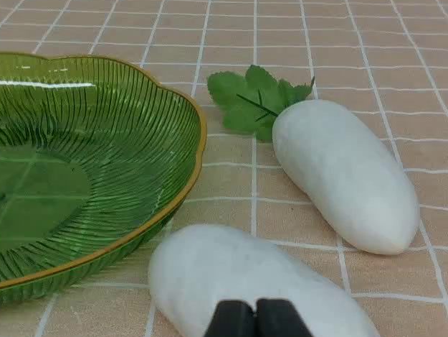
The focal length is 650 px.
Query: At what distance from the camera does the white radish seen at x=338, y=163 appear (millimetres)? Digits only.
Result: 356
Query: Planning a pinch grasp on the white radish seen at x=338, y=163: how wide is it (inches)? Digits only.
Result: 2.0
